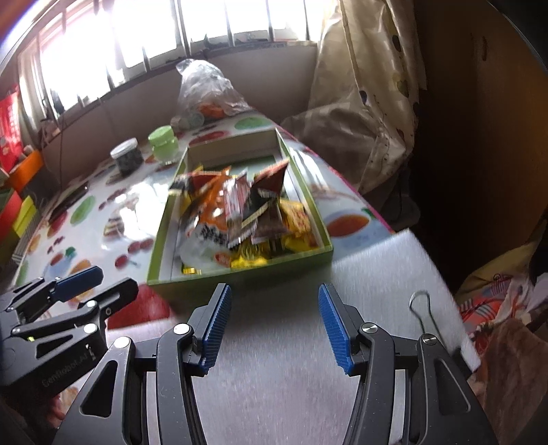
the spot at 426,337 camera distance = 6 cm
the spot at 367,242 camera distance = 18 cm
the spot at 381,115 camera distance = 45 cm
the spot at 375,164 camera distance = 51 cm
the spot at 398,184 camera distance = 60 cm
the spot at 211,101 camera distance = 45 cm
